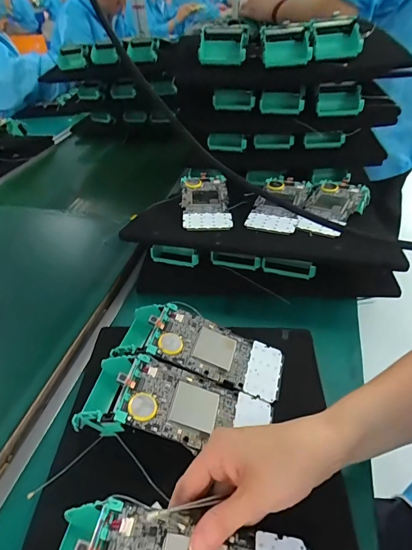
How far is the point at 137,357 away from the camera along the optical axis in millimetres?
357

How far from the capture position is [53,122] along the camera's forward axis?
1255 millimetres

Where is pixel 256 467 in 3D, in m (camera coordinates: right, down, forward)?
(0.034, 0.129, 0.251)

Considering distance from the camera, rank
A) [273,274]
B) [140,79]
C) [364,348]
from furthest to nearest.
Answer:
1. [364,348]
2. [140,79]
3. [273,274]

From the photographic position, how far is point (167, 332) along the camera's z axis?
0.38m

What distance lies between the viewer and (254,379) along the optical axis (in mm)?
374

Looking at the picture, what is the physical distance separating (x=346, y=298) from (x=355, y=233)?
85 millimetres

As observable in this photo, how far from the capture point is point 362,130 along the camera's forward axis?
624 millimetres

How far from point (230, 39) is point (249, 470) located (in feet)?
1.93

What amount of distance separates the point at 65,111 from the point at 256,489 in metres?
1.34

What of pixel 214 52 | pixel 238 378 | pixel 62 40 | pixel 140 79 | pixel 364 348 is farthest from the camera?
pixel 62 40

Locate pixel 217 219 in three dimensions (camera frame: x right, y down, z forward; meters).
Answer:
(0.016, -0.074, 0.499)

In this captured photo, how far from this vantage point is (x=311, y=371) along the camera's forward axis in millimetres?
401

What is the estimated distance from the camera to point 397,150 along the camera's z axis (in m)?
1.09

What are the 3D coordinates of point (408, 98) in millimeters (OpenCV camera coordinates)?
(565, -493, 1043)

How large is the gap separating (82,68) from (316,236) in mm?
809

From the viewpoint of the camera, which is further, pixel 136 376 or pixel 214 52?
pixel 214 52

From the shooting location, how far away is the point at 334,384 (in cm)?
40.1

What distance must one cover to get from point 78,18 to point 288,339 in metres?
2.04

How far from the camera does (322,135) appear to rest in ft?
2.11

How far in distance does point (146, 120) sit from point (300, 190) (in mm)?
639

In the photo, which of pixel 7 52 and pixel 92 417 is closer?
pixel 92 417

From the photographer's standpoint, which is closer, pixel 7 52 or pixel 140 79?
pixel 140 79
